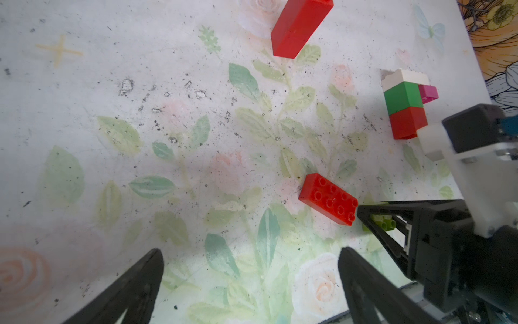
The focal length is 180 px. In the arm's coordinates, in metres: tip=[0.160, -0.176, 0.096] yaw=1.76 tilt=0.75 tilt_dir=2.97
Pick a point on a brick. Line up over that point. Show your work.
Brick: pixel (402, 96)
Where the gripper would land: (225, 232)
Gap right in the picture ≈ 0.262 m
Gap up in the picture ≈ 0.171 m
Picture right, in the arm's axes = (cos(yaw), sin(yaw)) = (cos(1.76), sin(1.76)) = (-0.188, 0.982)
Picture up, in the arm's axes = (-sin(yaw), cos(yaw)) = (-0.982, -0.188)
Move = gap right × picture right + gap up × picture up = 0.262 × (-0.188, 0.982) + 0.171 × (-0.982, -0.188) = (-0.217, 0.225) m
Target = tip + move = (0.160, -0.176) + (-0.217, 0.225) = (-0.057, 0.049) m
Distance to move = √((-0.217)² + 0.225²) = 0.313 m
Already lined up (within 0.02 m)? 0.313 ≥ 0.02, so no
